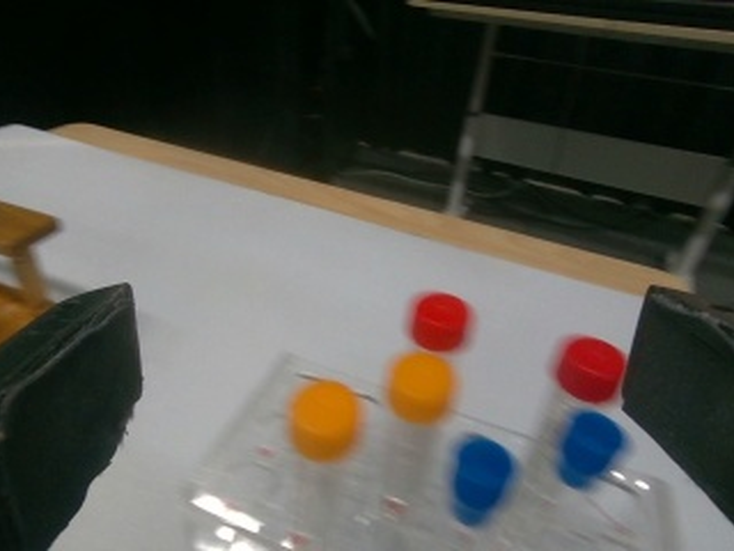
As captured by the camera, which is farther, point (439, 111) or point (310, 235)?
point (439, 111)

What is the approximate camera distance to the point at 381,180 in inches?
83.21

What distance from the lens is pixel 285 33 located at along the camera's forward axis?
4.747 feet

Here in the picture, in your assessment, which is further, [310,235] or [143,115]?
[143,115]

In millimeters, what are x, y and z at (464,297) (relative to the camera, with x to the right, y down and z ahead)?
(75, 17, 398)

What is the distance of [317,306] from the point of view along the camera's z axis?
369mm

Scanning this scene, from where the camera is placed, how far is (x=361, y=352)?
33.3 cm

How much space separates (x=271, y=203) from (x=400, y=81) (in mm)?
1854

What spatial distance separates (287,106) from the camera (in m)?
1.628

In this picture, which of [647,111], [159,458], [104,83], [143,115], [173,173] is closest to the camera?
[159,458]

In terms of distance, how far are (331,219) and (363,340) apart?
0.175m

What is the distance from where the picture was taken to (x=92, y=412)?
68mm

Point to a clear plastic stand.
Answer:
(326,506)

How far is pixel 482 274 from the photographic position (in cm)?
42.8

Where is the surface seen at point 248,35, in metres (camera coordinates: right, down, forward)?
(-0.355, -0.719, 1.466)

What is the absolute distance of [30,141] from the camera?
1.900ft

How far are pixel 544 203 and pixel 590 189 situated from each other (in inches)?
8.34

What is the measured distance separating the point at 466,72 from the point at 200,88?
1.096 m
